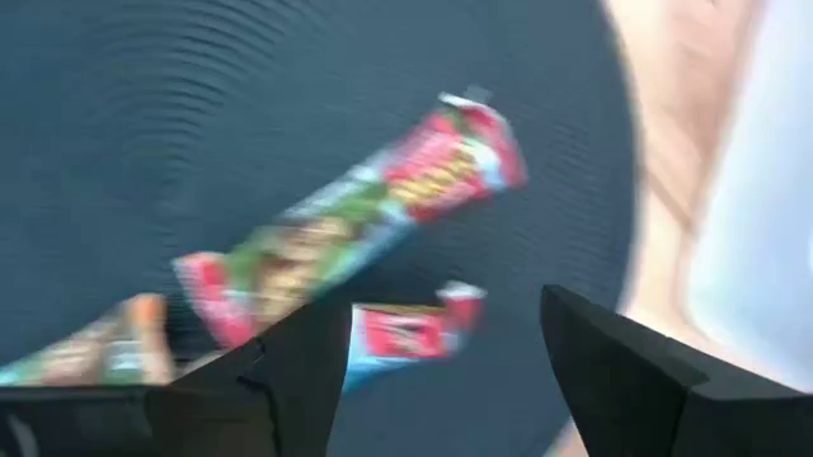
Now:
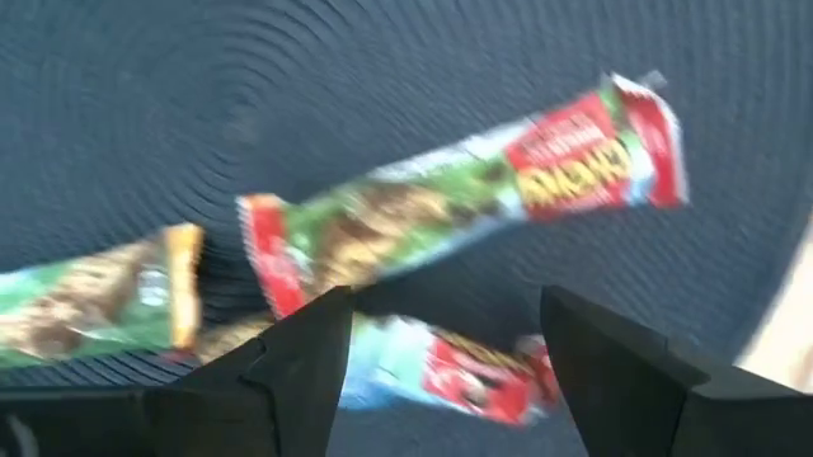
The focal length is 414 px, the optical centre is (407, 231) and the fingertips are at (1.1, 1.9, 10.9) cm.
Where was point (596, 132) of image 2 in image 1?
[445, 141]
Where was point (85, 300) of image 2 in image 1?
[64, 378]
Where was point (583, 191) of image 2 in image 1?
[449, 188]
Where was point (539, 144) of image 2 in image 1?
[405, 160]
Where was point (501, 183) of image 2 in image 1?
[385, 197]
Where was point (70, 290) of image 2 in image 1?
[49, 373]
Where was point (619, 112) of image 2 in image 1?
[459, 122]
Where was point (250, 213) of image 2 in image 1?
[194, 270]
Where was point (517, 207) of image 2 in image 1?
[403, 213]
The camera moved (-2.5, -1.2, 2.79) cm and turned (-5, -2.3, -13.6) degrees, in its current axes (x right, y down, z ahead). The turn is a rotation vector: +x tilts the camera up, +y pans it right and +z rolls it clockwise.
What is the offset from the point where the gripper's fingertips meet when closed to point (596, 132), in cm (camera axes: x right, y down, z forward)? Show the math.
Match in image 1: (445, 141)
Lens distortion: small
Without the rotation = (445, 141) rotated by (5, 2.3, 13.6) degrees = (488, 116)
Shift in x = 488 - 596 = -108 px
Pixels from centre = 488 - 407 = 81 px
Depth = (focal length * move right - pixels from centre * move ahead) / shift = (414 * (-2.5) - 81 * 2.79) / (-108) = (-1035 - 225.99) / (-108) = -1260.99 / (-108) = 11.7 cm
Right of the camera = (x - centre x) * depth / focal length = (596 - 407) * 11.7 / 414 = 5.3 cm
Down from the camera = (y - centre y) * depth / focal length = (132 - 231) * 11.7 / 414 = -2.8 cm
Offset = (right, down, depth) - fingertips = (5.3, -2.8, 11.7) - (1.1, 1.9, 10.9) = (4.2, -4.7, 0.8) cm
If I closed now, would that point be between the fingertips? no
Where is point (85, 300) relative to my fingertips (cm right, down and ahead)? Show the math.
Match in image 1: (64, 378)
Lens distortion: small
Without the rotation = (64, 378) rotated by (5, 2.3, 13.6) degrees = (77, 257)
Shift in y = 257 - 300 = -43 px
Pixels from centre = 257 - 231 = 26 px
Depth = (focal length * move down - pixels from centre * move ahead) / shift = (414 * (-1.2) - 26 * 2.79) / (-43) = (-496.8 - 72.54) / (-43) = -569.34 / (-43) = 13.2 cm
Right of the camera: about -10.4 cm
Down from the camera: about 2.2 cm
Offset = (right, down, depth) - fingertips = (-10.4, 2.2, 13.2) - (1.1, 1.9, 10.9) = (-11.5, 0.3, 2.3) cm
If I closed now, would that point be between the fingertips? no
